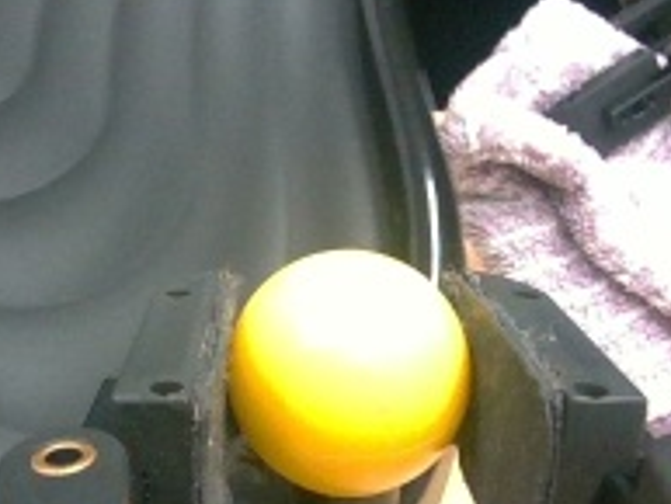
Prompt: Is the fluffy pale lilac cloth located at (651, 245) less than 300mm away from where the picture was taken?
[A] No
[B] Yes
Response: [B]

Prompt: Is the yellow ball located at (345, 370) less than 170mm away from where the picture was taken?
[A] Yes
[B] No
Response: [A]

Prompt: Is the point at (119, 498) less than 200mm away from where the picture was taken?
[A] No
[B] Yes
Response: [B]

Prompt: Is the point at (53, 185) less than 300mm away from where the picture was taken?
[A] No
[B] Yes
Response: [B]

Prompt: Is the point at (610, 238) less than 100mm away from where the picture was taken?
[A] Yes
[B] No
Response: [B]

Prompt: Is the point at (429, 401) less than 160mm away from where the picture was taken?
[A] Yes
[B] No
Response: [A]

